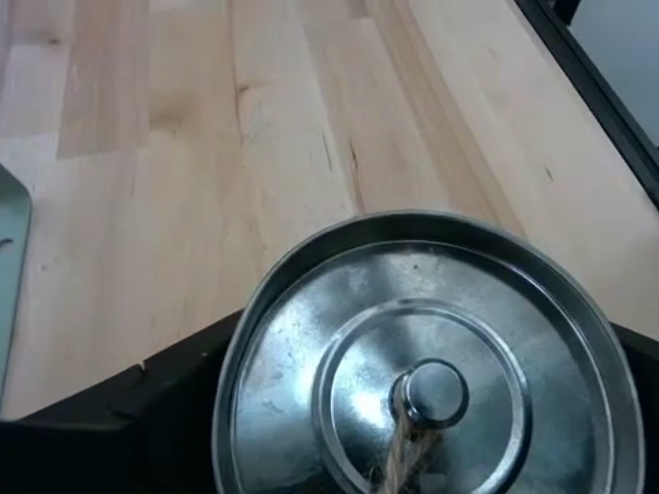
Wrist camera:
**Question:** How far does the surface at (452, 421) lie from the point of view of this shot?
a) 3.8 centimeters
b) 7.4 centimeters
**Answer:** b) 7.4 centimeters

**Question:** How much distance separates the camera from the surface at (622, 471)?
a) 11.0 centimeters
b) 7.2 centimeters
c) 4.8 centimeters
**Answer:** b) 7.2 centimeters

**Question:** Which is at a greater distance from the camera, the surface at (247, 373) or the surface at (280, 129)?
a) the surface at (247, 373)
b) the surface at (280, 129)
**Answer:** b) the surface at (280, 129)

